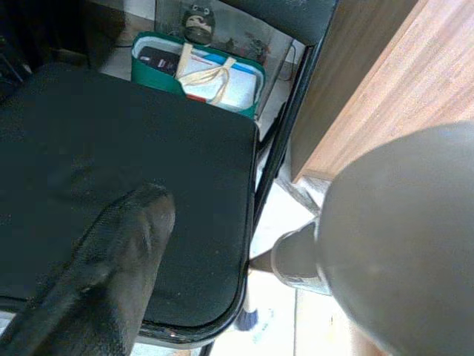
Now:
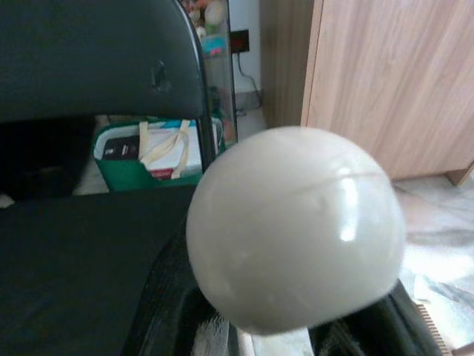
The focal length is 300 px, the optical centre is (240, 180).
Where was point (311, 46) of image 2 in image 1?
[398, 33]
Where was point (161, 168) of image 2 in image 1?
[195, 95]
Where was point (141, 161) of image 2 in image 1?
[178, 79]
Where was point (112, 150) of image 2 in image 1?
[148, 59]
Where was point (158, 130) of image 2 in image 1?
[200, 59]
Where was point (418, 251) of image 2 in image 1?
hidden
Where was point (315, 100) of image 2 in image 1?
[371, 87]
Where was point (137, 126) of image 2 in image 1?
[180, 45]
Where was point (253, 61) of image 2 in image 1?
hidden
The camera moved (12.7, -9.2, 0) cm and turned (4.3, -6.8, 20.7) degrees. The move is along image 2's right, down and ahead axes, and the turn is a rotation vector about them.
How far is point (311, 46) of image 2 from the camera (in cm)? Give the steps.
Match in image 1: (398, 33)
Lens distortion: small
Without the rotation = (398, 33) rotated by (-4.3, 6.8, -20.7) degrees = (377, -1)
Shift in x = 377 - 311 = 66 px
Pixels from centre = 377 - 240 = 137 px
Depth = (focal length × move right - pixels from centre × move ahead) / shift = (300 × 12.7 - 137 × 0) / 66 = (3810 - 0) / 66 = 3810 / 66 = 57.7 cm
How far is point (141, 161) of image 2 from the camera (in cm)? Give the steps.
Match in image 1: (178, 79)
Lens distortion: small
Without the rotation = (178, 79) rotated by (-4.3, 6.8, -20.7) degrees = (188, 126)
Shift in x = 188 - 141 = 47 px
Pixels from centre = 188 - 240 = -52 px
Depth = (focal length × move right - pixels from centre × move ahead) / shift = (300 × 12.7 - (-52) × 0) / 47 = (3810 - 0) / 47 = 3810 / 47 = 81.1 cm
